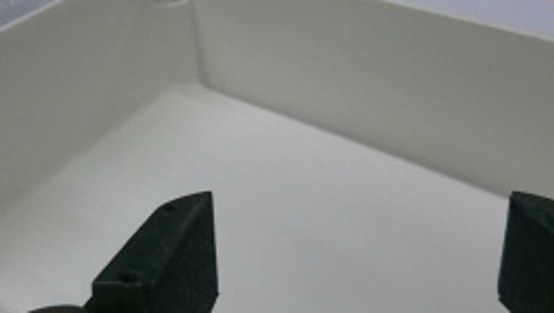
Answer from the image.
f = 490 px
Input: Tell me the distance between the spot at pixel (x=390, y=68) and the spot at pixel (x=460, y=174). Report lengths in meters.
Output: approx 0.064 meters
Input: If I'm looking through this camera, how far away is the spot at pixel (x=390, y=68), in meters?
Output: 0.239 meters from the camera.
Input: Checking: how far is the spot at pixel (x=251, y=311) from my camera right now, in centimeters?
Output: Looks like 20.1 centimeters.
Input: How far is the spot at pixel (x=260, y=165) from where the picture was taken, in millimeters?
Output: It's roughly 267 millimeters from the lens.
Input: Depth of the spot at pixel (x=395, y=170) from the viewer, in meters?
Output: About 0.254 meters from the camera.
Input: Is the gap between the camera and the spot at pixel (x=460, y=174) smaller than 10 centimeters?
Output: No
